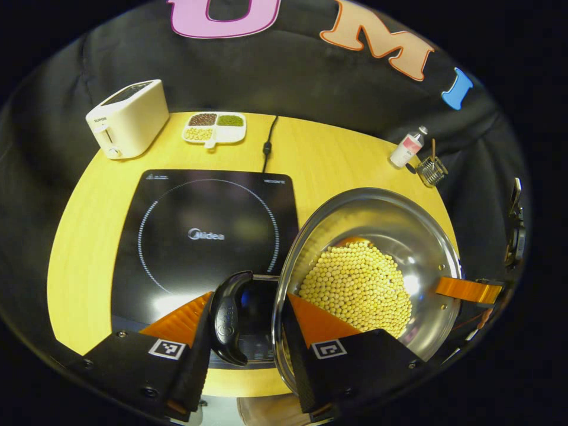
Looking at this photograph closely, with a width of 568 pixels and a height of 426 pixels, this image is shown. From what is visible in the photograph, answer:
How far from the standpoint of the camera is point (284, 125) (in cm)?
48.5

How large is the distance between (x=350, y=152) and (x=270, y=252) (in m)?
0.410

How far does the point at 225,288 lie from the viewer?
0.117 meters

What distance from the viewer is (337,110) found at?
0.480 metres

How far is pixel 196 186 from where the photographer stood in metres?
0.264

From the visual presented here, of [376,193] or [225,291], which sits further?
[376,193]

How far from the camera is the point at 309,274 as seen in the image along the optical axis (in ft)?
0.643

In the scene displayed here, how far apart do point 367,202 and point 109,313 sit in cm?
39.6

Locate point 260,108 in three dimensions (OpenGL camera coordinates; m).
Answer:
(-0.053, 0.346, -0.472)

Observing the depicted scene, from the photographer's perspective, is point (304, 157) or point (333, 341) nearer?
point (333, 341)

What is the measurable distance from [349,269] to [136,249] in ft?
0.919

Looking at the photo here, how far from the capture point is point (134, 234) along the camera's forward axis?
0.682 feet

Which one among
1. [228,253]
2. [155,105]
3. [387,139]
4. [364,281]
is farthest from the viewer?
[387,139]

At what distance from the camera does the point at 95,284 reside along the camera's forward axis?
166 mm

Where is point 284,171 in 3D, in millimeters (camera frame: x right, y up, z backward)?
(4, 98, -389)

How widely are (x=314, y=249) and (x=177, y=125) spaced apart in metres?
0.485

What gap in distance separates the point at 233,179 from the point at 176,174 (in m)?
0.099

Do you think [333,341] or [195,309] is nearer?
[333,341]

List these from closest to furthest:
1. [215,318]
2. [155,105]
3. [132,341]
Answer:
[132,341], [215,318], [155,105]

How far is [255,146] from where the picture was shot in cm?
40.9

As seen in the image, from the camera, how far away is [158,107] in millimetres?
329

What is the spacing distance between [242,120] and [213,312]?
1.607 ft

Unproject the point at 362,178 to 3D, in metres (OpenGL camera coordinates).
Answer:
(0.202, 0.098, -0.446)
